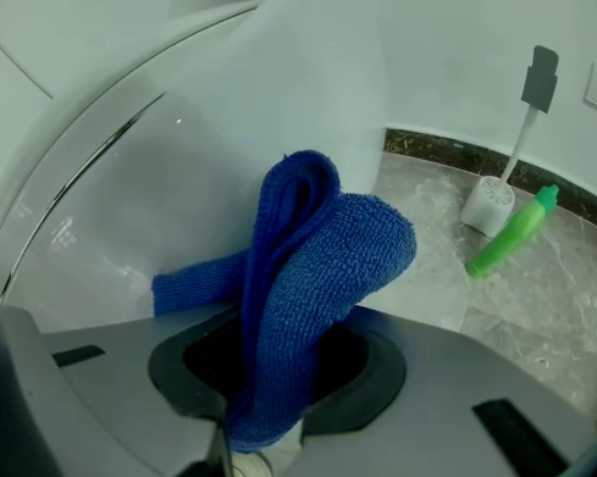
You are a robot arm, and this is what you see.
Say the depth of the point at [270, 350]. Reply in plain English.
The point at [270, 350] is at a depth of 7.6 centimetres.
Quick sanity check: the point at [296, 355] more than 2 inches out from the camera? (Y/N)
Y
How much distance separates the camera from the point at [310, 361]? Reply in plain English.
Along the camera's viewing axis, the point at [310, 361] is 7.6 centimetres out.
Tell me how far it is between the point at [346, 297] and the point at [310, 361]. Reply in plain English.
The point at [346, 297] and the point at [310, 361] sit about 3.4 centimetres from each other.
